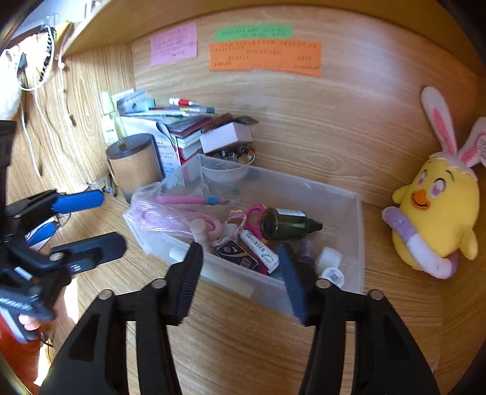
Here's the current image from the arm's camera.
Q1. How far is the dark green bottle at (279, 224) located from the cream tube at (264, 252)? (Unit: centimeters)
A1. about 3.8 cm

Q2. Judging by the image, how wide do you think the dark green bottle is? (Unit: centimeters)
A2. about 3.6 cm

Q3. Depth reading at the dark green bottle? (Unit: centimeters)
A3. about 21.2 cm

Q4. How far off is the cream tube at (264, 252) from whoever took this picture? (Unit: centimeters)
A4. about 21.3 cm

